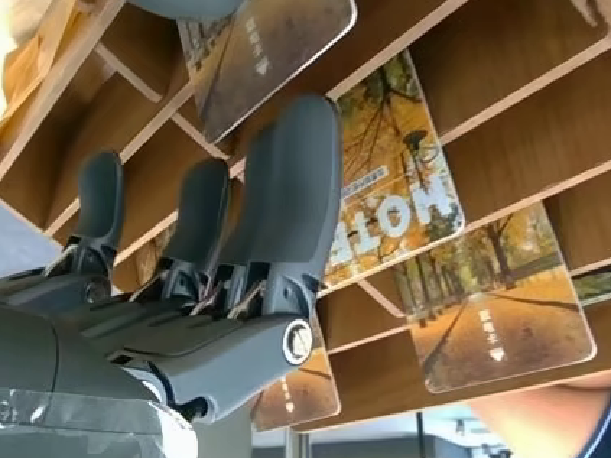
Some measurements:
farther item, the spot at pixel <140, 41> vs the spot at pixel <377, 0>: spot at pixel <140, 41>
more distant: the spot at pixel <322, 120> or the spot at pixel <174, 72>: spot at pixel <174, 72>
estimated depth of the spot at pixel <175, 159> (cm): 21.1
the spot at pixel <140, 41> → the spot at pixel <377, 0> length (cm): 6.9
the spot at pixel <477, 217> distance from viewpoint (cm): 16.8
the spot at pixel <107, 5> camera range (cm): 15.3
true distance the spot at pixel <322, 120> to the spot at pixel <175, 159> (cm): 8.8
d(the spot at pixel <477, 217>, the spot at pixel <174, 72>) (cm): 9.3
